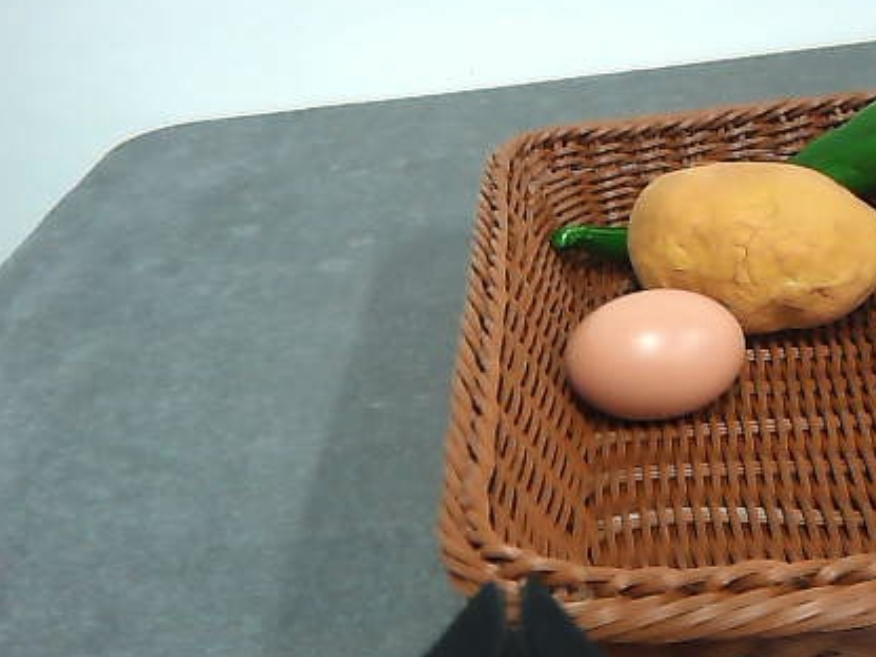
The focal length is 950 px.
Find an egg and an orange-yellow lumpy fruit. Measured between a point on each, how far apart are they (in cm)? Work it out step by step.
Egg: at (655, 350), depth ≈ 30.6 cm
Orange-yellow lumpy fruit: at (761, 247), depth ≈ 32.6 cm
Gap in the image plane ≈ 5.3 cm
Depth gap = 32.6 - 30.6 = 2.0 cm
Distance = √(gap in the image plane² + depth gap²) = √(5.3² + 2.0²) = 5.7 cm
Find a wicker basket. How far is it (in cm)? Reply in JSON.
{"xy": [769, 580], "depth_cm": 19.4}
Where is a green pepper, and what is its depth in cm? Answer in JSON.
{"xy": [874, 140], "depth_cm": 36.9}
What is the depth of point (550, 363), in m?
0.324
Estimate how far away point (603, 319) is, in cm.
31.5
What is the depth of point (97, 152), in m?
0.724
